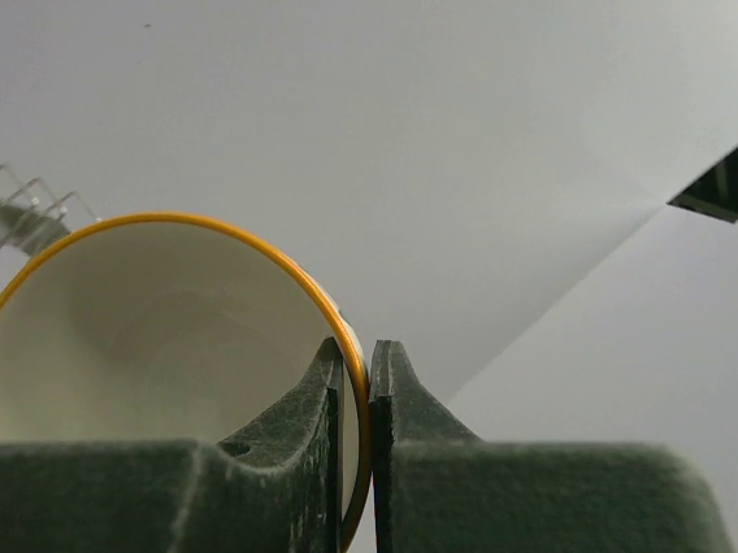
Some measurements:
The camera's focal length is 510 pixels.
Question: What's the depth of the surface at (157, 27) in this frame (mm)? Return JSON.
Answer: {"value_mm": 443}

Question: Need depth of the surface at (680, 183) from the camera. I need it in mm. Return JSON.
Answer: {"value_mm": 799}

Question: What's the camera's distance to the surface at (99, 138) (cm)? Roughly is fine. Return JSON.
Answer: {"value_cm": 46}

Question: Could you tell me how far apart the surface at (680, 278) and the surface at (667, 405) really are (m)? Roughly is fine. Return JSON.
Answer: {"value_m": 0.20}

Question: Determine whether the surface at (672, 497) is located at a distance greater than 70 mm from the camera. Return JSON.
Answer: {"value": false}

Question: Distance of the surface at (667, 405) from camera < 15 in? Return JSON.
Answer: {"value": false}

